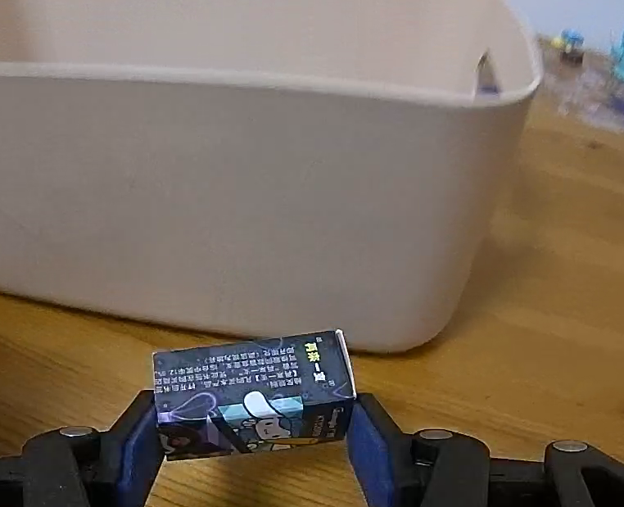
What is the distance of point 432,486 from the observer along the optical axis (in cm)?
8.2

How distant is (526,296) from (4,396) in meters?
0.235

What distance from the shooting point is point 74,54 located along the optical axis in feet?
1.204

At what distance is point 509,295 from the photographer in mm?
280

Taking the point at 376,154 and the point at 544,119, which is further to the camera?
the point at 544,119

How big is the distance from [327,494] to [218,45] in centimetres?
27.0

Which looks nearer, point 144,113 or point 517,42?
point 144,113

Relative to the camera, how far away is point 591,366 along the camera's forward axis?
25.0 cm

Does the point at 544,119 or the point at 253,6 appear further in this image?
the point at 544,119

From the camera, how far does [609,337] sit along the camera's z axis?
0.866 ft

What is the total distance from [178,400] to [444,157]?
0.099 meters

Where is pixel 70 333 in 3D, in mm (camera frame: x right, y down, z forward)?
(-100, 33, 239)

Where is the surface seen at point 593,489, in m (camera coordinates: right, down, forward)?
(0.045, 0.036, 0.083)

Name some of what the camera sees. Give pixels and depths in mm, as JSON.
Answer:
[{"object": "small dark printed carton", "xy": [255, 405], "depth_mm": 129}]

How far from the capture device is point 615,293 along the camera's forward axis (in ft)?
0.944

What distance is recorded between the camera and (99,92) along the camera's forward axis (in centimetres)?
16.2

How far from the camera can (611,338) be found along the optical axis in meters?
0.263

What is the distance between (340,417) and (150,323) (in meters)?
0.130
